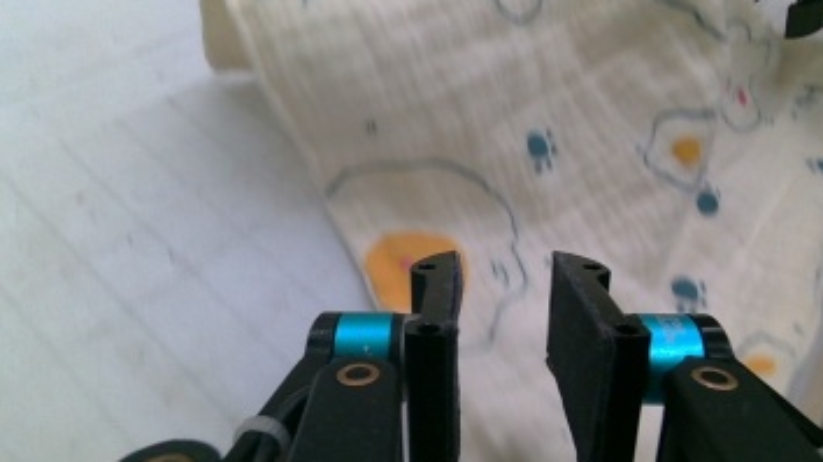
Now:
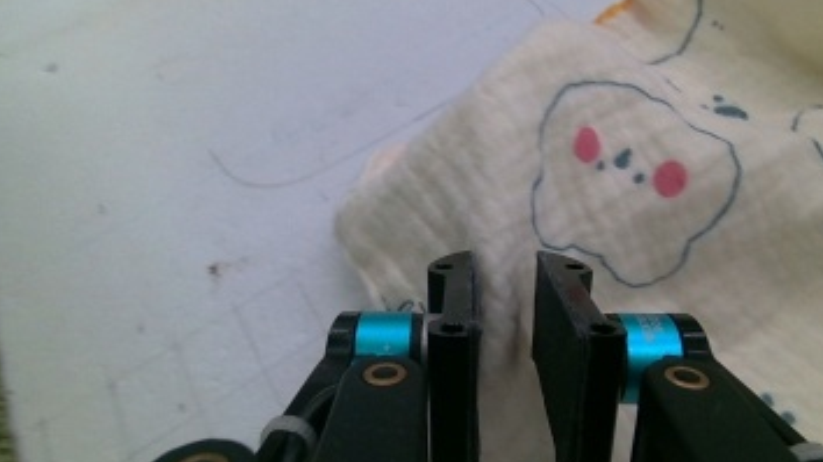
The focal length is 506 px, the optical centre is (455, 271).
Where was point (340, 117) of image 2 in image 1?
[51, 48]
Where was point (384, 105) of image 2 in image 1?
[101, 41]
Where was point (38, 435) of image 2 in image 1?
out of view
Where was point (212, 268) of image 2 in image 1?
out of view
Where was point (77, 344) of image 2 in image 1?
out of view
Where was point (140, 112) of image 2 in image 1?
out of view
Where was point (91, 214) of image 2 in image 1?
out of view
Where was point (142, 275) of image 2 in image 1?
out of view
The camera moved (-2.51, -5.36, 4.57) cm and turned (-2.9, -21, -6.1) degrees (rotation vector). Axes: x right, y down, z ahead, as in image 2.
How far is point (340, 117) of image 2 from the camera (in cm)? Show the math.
Match in image 1: (51, 48)
Lens distortion: small
Without the rotation = (51, 48) rotated by (2.9, 21, 6.1) degrees = (310, 33)
Disparity in y = 33 - 117 = -84 px
Pixels from centre = 33 - 271 = -238 px
Depth = (focal length × move down - pixels from centre × move ahead) / disparity = (506 × (-5.36) - (-238) × 4.57) / (-84) = (-2712.16 - (-1087.66)) / (-84) = -1624.5 / (-84) = 19.3 cm
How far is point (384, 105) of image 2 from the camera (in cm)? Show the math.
Match in image 1: (101, 41)
Lens distortion: small
Without the rotation = (101, 41) rotated by (2.9, 21, 6.1) degrees = (347, 24)
Disparity in y = 24 - 105 = -81 px
Pixels from centre = 24 - 271 = -247 px
Depth = (focal length × move down - pixels from centre × move ahead) / disparity = (506 × (-5.36) - (-247) × 4.57) / (-81) = (-2712.16 - (-1128.79)) / (-81) = -1583.37 / (-81) = 19.5 cm
